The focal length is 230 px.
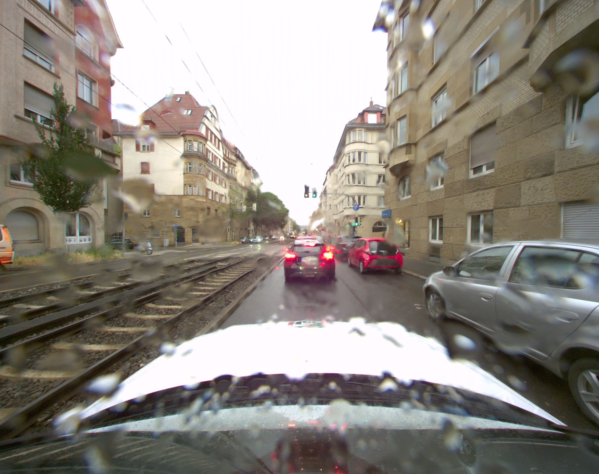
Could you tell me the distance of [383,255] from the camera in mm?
8824

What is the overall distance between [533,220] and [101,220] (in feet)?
83.7

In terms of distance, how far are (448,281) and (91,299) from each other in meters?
7.97

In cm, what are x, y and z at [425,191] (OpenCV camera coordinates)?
(709, -249, 1254)

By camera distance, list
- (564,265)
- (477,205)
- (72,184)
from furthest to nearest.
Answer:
(72,184) > (477,205) > (564,265)

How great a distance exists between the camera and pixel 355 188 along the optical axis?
33.4 metres

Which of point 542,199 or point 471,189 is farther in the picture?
point 471,189

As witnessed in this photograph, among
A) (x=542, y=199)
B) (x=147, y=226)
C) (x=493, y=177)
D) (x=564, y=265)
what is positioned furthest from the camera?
(x=147, y=226)

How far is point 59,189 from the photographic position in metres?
12.4

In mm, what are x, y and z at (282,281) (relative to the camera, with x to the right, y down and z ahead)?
(-565, 1452, 7514)

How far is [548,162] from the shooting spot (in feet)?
20.2

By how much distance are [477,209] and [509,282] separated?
25.8ft

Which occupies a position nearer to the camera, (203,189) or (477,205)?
(477,205)

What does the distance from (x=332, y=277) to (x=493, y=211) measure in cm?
630

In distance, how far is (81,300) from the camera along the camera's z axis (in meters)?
5.50

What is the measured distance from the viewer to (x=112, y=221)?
36662 millimetres

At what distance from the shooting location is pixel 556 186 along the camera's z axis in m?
5.99

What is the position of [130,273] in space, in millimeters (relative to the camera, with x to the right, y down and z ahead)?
(-6721, 1448, 9137)

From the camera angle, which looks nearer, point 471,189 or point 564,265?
point 564,265

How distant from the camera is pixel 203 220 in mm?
36263

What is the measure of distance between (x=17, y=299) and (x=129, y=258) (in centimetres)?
1044

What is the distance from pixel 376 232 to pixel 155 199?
3372cm

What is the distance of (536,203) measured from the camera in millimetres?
6496
